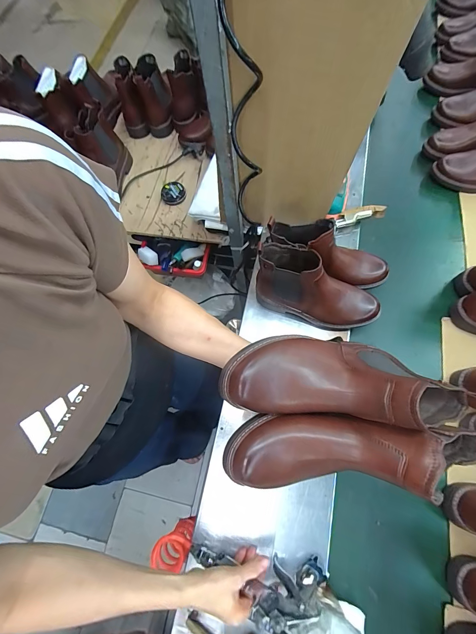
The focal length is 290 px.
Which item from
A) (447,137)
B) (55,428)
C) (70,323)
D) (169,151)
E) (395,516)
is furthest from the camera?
(169,151)

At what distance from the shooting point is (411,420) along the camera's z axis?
0.310 m

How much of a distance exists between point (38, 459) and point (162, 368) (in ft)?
0.727

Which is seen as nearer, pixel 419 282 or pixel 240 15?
pixel 240 15

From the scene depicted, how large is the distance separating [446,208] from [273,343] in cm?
72.4

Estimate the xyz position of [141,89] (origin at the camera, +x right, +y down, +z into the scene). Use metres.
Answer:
(-0.289, -0.680, 0.881)

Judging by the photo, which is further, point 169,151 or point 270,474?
point 169,151

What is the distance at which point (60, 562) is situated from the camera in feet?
1.138

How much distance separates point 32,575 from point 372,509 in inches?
20.29

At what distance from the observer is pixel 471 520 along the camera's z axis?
1.502 feet

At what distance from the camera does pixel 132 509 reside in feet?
4.062

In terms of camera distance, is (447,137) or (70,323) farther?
(447,137)

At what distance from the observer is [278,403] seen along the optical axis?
0.363 m

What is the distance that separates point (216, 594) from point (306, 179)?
26.83 inches

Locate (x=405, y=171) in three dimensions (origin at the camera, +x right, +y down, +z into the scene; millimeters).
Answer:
(473, -411, 835)

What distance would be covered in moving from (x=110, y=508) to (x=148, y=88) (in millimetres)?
1558

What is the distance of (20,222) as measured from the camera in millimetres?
186

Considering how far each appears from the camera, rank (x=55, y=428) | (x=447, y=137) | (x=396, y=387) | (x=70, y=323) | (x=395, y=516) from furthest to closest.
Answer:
(x=447, y=137) → (x=395, y=516) → (x=396, y=387) → (x=55, y=428) → (x=70, y=323)

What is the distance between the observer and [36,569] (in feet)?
1.075

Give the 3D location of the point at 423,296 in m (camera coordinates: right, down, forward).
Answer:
(0.429, -0.049, 0.684)

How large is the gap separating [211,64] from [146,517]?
1460 millimetres

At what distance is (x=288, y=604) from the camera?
42.0cm

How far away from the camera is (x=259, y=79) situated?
382 mm
